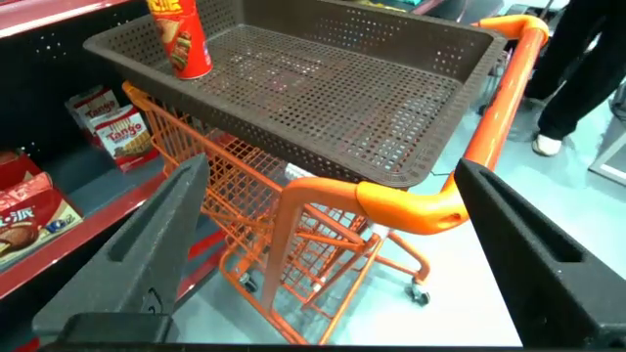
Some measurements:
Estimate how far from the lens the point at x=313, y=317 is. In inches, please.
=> I'd say 39.6 in.
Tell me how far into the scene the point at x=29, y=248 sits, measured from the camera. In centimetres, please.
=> Looks like 63.8 cm.
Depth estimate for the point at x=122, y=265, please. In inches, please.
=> 2.9 in or so.
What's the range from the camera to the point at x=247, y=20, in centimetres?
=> Looks like 69.9 cm.
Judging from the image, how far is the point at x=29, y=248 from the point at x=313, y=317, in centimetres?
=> Around 74.5 cm.
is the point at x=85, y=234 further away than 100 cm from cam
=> Nope.
